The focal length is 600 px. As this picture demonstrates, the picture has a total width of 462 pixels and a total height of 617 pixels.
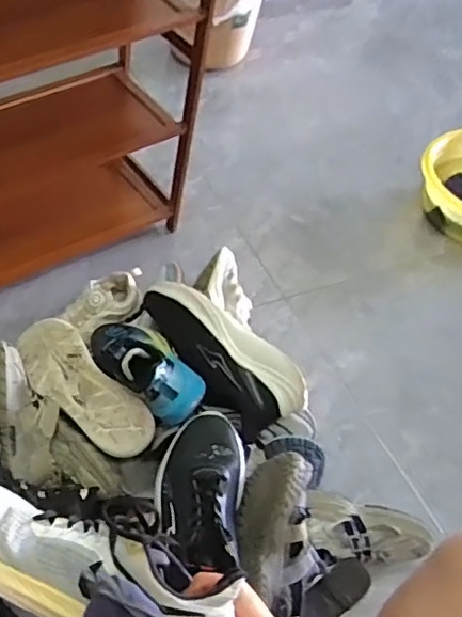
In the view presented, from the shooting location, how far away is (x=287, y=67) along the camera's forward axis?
5.717 feet

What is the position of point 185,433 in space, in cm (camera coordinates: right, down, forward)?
(-6.2, 17.0, 79.6)

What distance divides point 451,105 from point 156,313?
116.2cm

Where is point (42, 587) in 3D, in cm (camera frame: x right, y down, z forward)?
(-14.7, 22.0, 42.8)

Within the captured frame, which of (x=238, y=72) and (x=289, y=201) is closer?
(x=289, y=201)

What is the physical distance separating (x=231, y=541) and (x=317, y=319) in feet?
1.896

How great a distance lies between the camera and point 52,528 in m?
0.452

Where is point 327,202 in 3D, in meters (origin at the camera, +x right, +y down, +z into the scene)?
(0.183, -0.205, 1.403)

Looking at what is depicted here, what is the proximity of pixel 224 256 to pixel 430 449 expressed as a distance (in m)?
0.479

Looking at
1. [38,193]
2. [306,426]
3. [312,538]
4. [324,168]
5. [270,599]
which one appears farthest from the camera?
[324,168]

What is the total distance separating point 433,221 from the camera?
4.601 ft

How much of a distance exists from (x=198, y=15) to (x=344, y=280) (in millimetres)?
522

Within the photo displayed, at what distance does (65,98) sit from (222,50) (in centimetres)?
54.6

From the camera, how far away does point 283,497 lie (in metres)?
0.749

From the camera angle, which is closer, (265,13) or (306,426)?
(306,426)

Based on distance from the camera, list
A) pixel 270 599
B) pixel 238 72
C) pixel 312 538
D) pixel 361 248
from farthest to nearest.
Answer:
1. pixel 238 72
2. pixel 361 248
3. pixel 312 538
4. pixel 270 599

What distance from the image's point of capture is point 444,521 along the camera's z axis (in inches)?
38.59

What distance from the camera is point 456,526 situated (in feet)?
3.251

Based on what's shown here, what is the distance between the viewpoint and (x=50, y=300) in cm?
111.9

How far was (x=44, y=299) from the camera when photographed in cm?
111.5

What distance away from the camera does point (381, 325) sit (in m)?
1.199

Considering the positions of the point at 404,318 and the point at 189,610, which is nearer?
the point at 189,610

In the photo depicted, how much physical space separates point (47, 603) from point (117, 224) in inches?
35.59
